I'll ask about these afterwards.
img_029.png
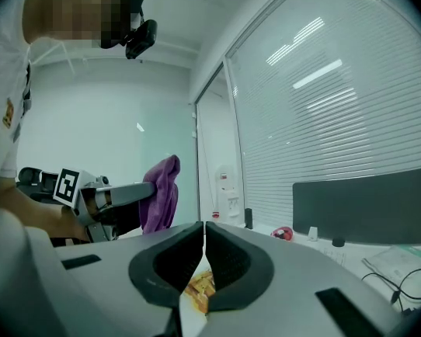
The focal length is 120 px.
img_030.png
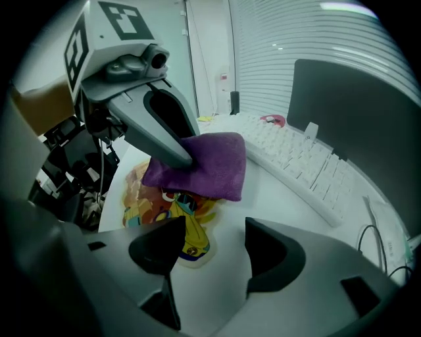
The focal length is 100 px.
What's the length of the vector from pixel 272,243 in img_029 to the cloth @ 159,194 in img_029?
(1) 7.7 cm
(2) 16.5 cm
(2) 16.5 cm

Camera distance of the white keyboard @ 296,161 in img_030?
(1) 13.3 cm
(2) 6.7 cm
(1) 13.3 cm

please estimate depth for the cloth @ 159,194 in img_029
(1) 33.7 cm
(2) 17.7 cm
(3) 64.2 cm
(2) 17.7 cm

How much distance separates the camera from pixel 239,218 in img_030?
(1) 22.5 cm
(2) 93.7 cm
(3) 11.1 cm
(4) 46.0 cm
(3) 11.1 cm

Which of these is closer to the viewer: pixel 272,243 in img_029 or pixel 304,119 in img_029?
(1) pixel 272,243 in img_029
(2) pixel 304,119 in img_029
(1) pixel 272,243 in img_029

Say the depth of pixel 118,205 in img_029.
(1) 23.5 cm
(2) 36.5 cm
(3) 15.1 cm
(3) 15.1 cm

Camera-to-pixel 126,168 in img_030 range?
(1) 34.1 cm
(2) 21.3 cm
(2) 21.3 cm

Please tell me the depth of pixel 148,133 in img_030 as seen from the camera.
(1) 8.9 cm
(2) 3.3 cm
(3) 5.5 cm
(1) 8.9 cm

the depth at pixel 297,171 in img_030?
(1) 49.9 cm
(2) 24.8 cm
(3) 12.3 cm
(3) 12.3 cm

